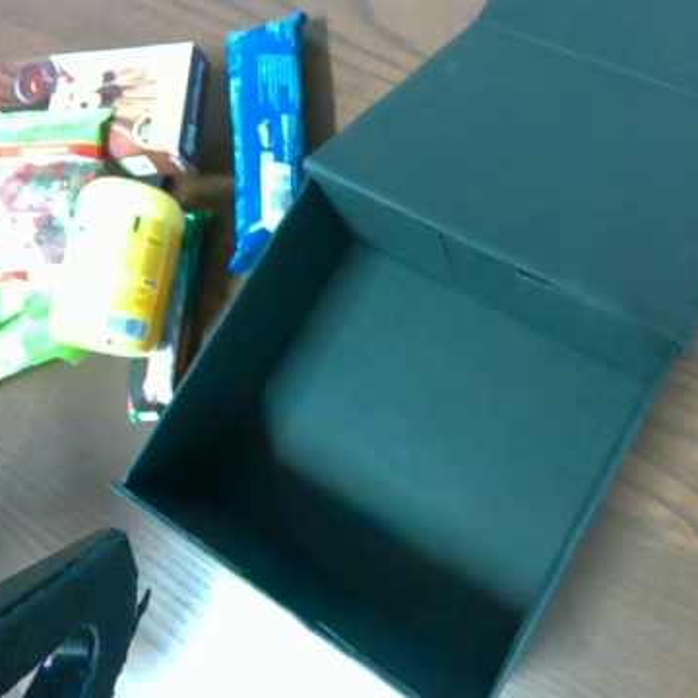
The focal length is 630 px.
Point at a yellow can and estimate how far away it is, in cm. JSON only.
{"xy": [123, 245], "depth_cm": 33.5}
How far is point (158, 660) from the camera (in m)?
0.352
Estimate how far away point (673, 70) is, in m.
0.377
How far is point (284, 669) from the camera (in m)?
0.338
